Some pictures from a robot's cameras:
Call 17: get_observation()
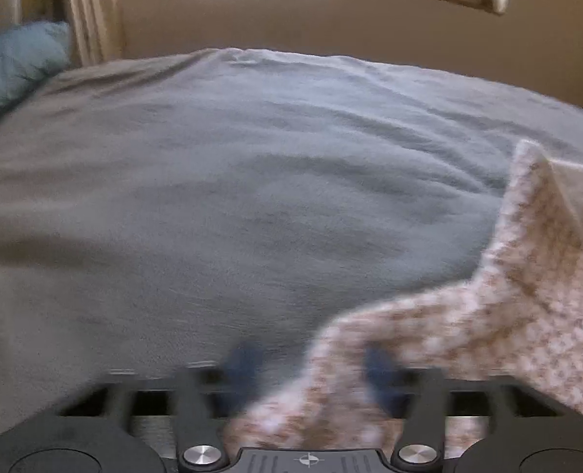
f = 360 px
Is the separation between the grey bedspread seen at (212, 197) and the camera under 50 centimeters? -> Yep
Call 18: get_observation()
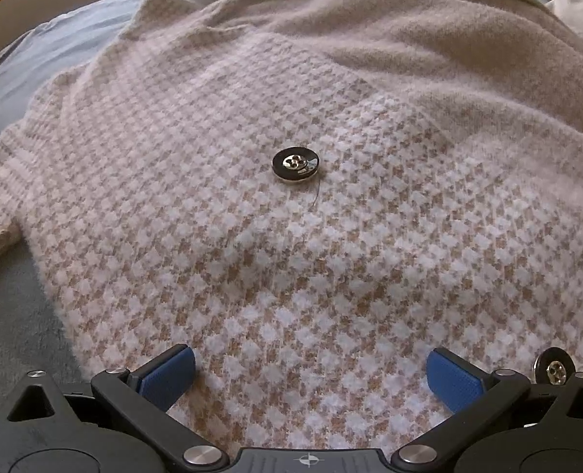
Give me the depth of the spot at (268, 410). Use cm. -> Roughly 14.8 centimeters from the viewpoint.
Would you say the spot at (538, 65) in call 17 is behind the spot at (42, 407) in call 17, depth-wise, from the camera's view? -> Yep
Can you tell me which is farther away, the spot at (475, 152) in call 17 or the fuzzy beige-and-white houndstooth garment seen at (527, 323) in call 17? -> That's the spot at (475, 152) in call 17.
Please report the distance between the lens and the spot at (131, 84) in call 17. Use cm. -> 46.2 centimeters, roughly.
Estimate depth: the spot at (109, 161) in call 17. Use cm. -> Roughly 29.6 centimeters.
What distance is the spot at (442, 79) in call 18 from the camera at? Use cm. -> About 27.3 centimeters.
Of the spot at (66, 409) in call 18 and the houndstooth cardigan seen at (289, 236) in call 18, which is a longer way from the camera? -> My answer is the houndstooth cardigan seen at (289, 236) in call 18.
